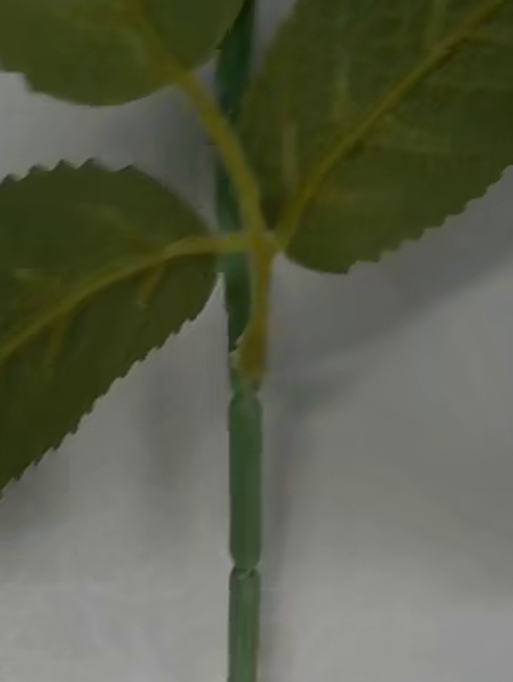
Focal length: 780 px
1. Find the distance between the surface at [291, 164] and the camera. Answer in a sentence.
The surface at [291, 164] is at a depth of 9.9 cm.
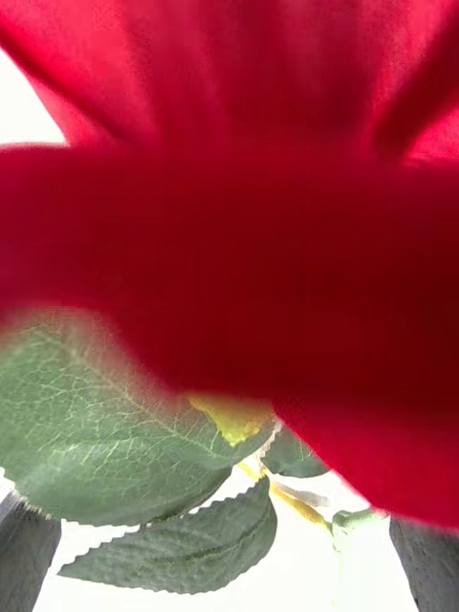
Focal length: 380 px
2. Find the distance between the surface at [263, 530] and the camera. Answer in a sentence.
The surface at [263, 530] is at a depth of 9.6 cm.
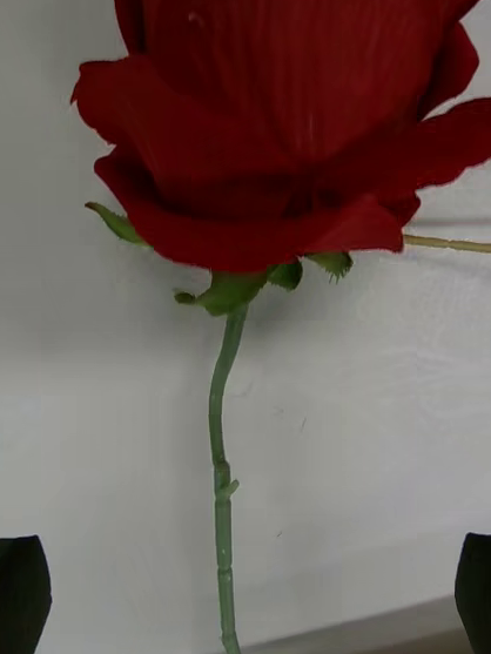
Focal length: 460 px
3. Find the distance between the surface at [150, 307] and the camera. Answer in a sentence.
The surface at [150, 307] is at a depth of 15.3 cm.
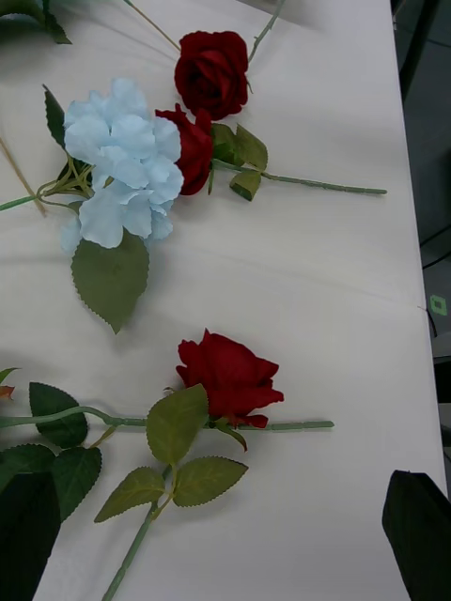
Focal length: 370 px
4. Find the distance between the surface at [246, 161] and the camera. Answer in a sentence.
The surface at [246, 161] is at a depth of 40.4 cm.
